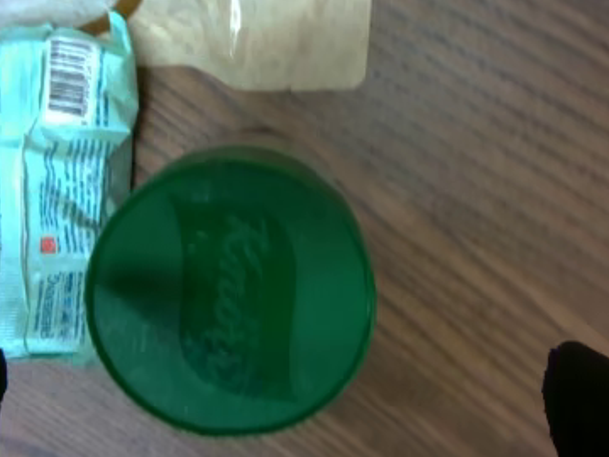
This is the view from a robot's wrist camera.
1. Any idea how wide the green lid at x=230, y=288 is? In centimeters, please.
6.5
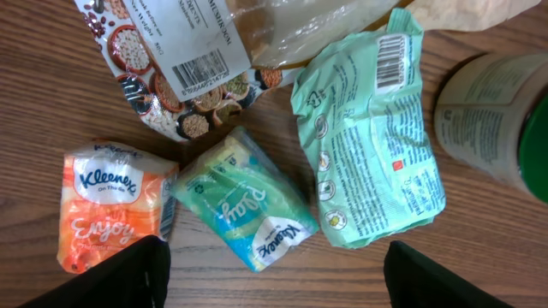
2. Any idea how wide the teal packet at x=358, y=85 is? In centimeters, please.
6.6
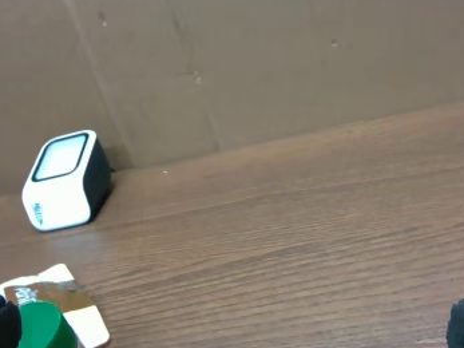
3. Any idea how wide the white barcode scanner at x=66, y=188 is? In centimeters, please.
11.8
